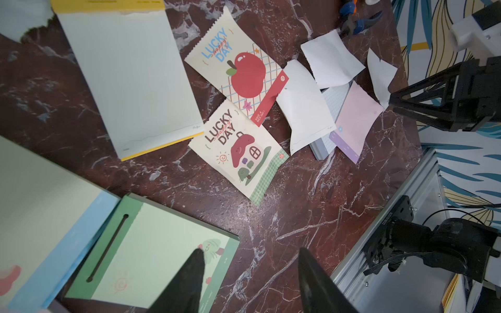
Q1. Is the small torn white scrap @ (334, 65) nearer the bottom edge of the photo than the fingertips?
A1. no

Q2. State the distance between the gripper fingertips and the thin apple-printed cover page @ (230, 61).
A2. 21.9 centimeters

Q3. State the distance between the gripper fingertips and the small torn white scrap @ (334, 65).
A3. 31.8 centimeters

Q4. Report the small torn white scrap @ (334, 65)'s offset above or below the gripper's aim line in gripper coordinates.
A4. up by 8.1 centimeters

